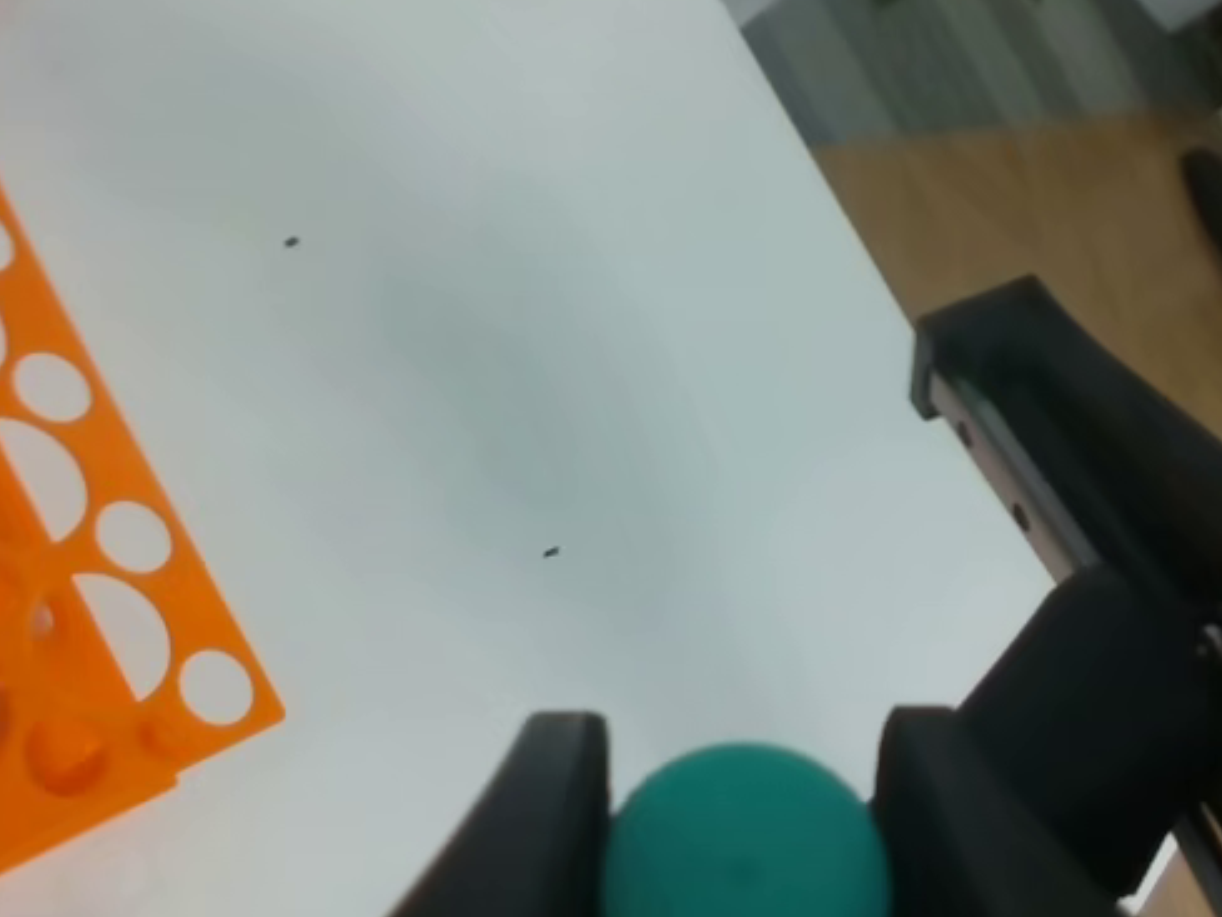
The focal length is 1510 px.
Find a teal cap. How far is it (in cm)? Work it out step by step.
Location: (744, 868)
Edges: (604, 893), (890, 893)
Apparent size = 890 - 604 = 286 px
Actual size ≈ 2.0 cm
Depth = focal length × actual size / apparent size = 1510 × 2.0 / 286 = 10.6 cm
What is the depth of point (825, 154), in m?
2.492
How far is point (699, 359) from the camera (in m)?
0.600
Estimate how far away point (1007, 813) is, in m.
0.101
